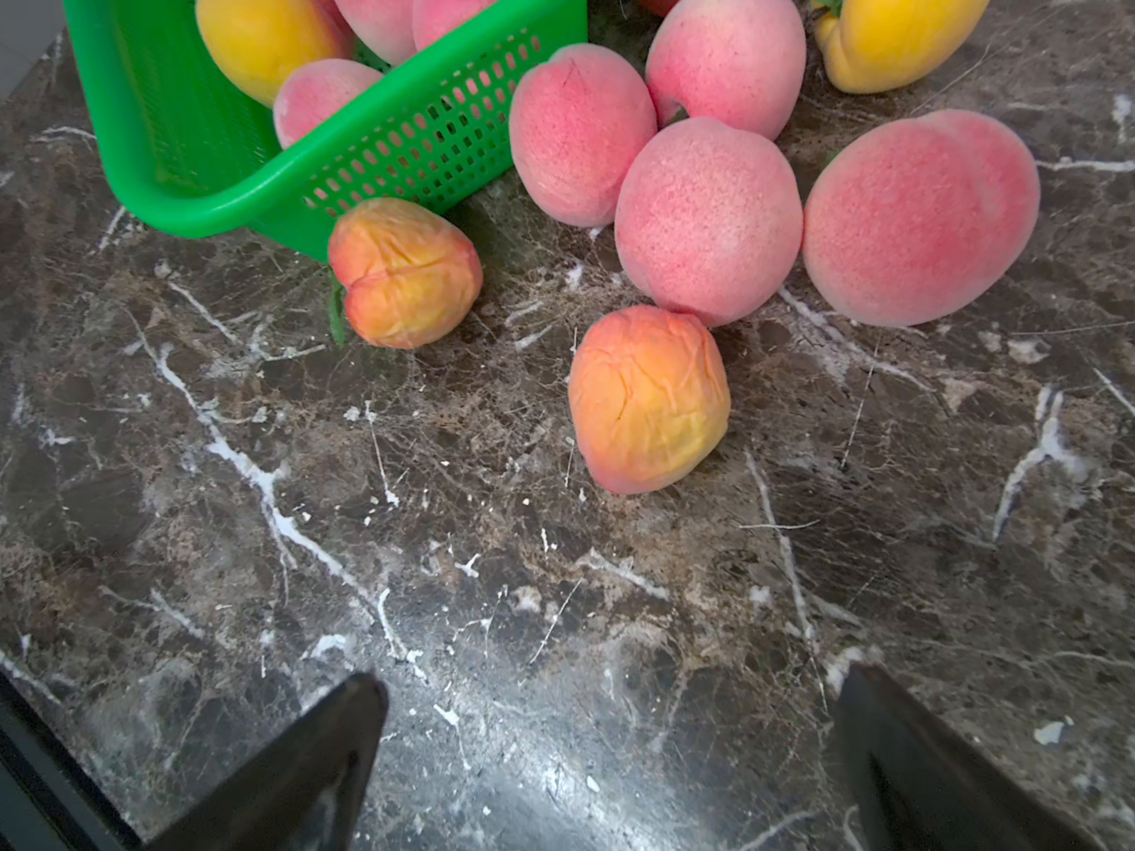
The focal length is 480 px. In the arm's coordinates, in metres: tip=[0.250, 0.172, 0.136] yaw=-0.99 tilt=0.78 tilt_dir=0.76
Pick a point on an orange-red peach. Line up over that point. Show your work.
Orange-red peach: pixel (648, 374)
Spot straight below the gripper: (664, 631)
Offset right in the image ≈ 0.000 m
Offset up in the image ≈ 0.088 m
Image right, in the arm's axes = (cos(yaw), sin(yaw)) = (cos(-0.99), sin(-0.99)) = (0.549, -0.836)
Image up, in the arm's axes = (-sin(yaw), cos(yaw)) = (0.836, 0.549)
Move = offset right * image right + offset up * image up = 0.000 * (0.549, -0.836) + 0.088 * (0.836, 0.549) = (0.074, 0.048) m
Target = tip + move = (0.250, 0.172) + (0.074, 0.048) = (0.324, 0.220) m
Distance to move = sqrt(0.074^2 + 0.048^2) = 0.088 m
Lined up before moving (within 0.02 m)? 0.088 >= 0.02, so no
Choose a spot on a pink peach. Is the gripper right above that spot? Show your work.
Pink peach: pixel (922, 205)
Spot straight below the gripper: (664, 631)
Offset right in the image ≈ 0.099 m
Offset up in the image ≈ 0.141 m
Image right, in the arm's axes = (cos(yaw), sin(yaw)) = (cos(-0.99), sin(-0.99)) = (0.549, -0.836)
Image up, in the arm's axes = (-sin(yaw), cos(yaw)) = (0.836, 0.549)
Move = offset right * image right + offset up * image up = 0.099 * (0.549, -0.836) + 0.141 * (0.836, 0.549) = (0.172, -0.005) m
Target = tip + move = (0.250, 0.172) + (0.172, -0.005) = (0.422, 0.167) m
Distance to move = sqrt(0.172^2 + (-0.005)^2) = 0.172 m
Lined up (within 0.02 m)? 0.172 >= 0.02, so no
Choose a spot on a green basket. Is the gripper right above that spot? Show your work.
Green basket: pixel (203, 172)
Spot straight below the gripper: (664, 631)
Offset right in the image ≈ -0.237 m
Offset up in the image ≈ 0.213 m
Image right, in the arm's axes = (cos(yaw), sin(yaw)) = (cos(-0.99), sin(-0.99)) = (0.549, -0.836)
Image up, in the arm's axes = (-sin(yaw), cos(yaw)) = (0.836, 0.549)
Move = offset right * image right + offset up * image up = -0.237 * (0.549, -0.836) + 0.213 * (0.836, 0.549) = (0.048, 0.315) m
Target = tip + move = (0.250, 0.172) + (0.048, 0.315) = (0.298, 0.487) m
Distance to move = sqrt(0.048^2 + 0.315^2) = 0.319 m
Lined up (within 0.02 m)? 0.319 >= 0.02, so no
